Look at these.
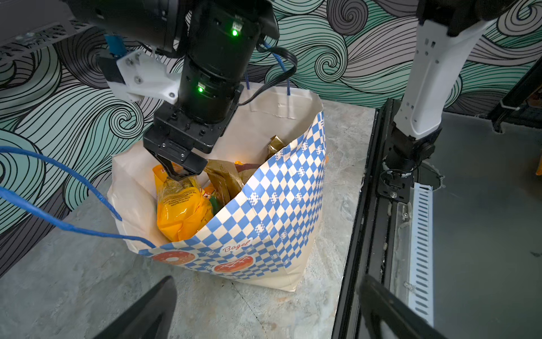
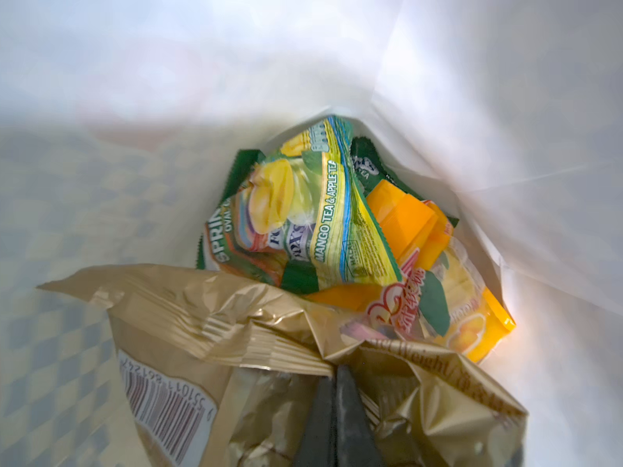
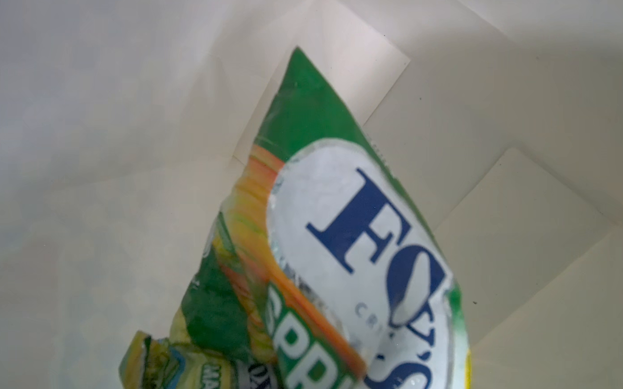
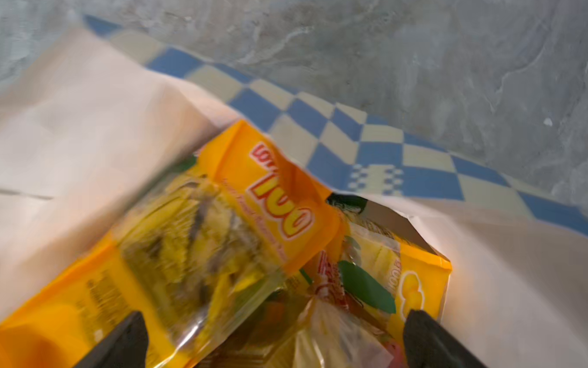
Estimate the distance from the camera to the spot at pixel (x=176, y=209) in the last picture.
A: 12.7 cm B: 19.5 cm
A
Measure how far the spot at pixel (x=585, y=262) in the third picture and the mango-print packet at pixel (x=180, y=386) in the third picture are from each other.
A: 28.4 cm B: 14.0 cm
A
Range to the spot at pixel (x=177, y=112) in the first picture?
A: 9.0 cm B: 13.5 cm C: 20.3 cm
C
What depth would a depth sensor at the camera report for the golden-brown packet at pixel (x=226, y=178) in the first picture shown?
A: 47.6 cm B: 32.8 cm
B
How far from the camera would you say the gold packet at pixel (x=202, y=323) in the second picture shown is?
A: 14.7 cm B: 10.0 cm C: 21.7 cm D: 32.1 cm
B
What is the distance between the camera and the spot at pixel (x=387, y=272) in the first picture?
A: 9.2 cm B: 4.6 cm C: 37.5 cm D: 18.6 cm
C
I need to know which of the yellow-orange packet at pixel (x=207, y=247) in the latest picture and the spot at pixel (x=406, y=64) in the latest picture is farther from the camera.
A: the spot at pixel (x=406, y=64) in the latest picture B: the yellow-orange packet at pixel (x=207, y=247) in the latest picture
A
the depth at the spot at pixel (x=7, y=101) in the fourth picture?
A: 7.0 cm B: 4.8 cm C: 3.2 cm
A
